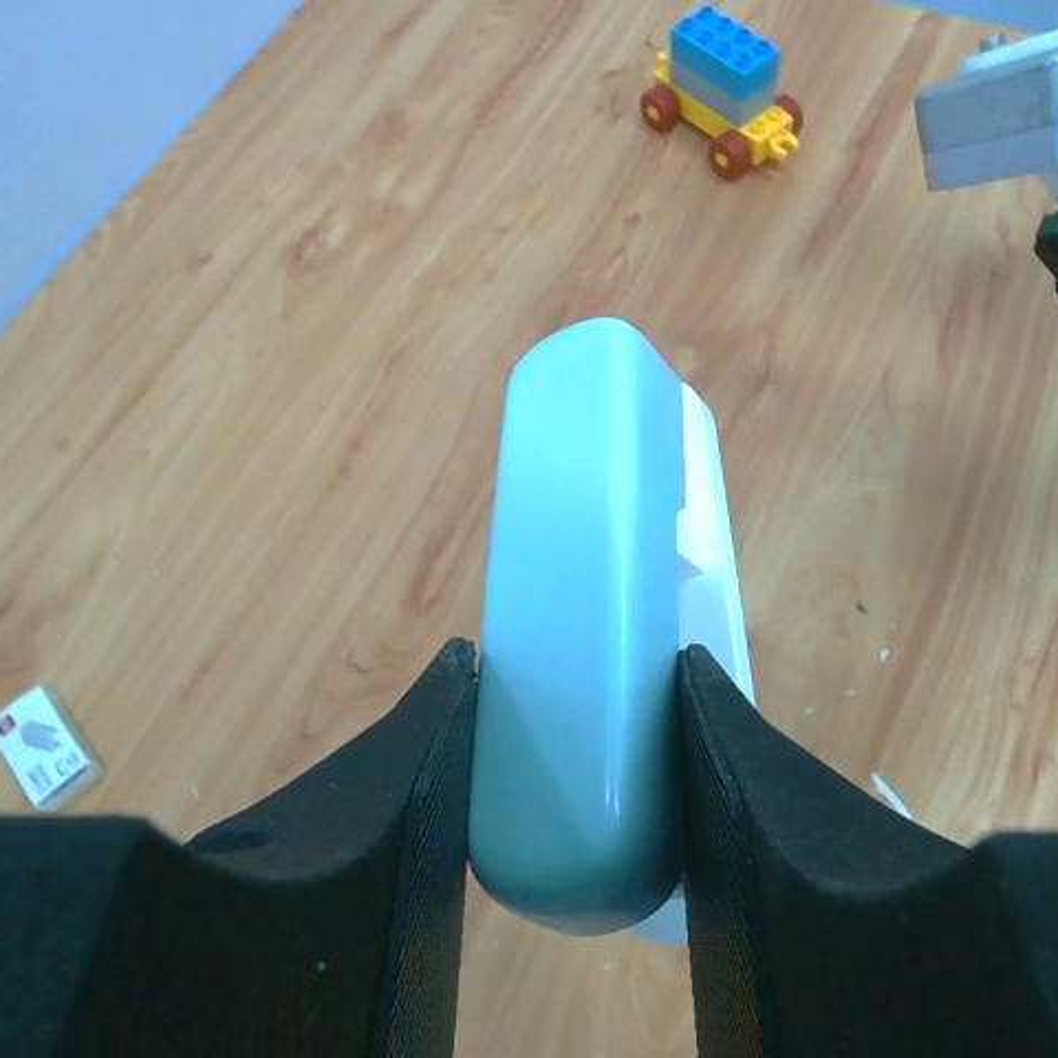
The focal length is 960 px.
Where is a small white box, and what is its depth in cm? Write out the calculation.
Location: (51, 761)
Endpoints: (12, 770), (73, 730)
Size in pixels = √((73 − 12)² + (770 − 730)²) = 73 px
Physical size ≈ 3.3 cm
Depth = focal length × physical size / size in pixels = 960 × 3.3 / 73 = 43.4 cm
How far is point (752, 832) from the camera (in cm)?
7.7
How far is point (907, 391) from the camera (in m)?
0.526
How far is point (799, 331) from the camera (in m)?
0.550
